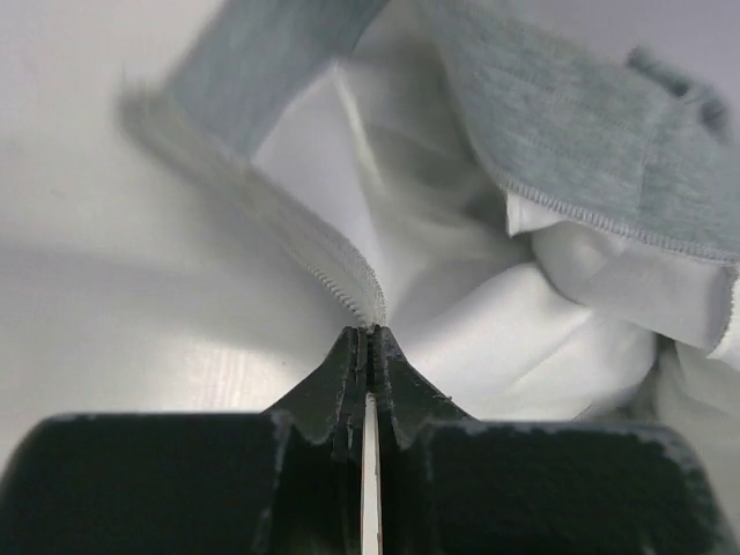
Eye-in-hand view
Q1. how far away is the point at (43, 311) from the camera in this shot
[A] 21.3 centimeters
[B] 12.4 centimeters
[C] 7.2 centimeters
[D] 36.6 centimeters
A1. A

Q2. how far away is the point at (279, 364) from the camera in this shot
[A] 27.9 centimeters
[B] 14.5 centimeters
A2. A

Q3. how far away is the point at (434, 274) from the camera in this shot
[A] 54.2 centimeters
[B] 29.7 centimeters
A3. B

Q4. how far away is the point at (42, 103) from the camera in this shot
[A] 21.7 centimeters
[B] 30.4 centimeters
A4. A

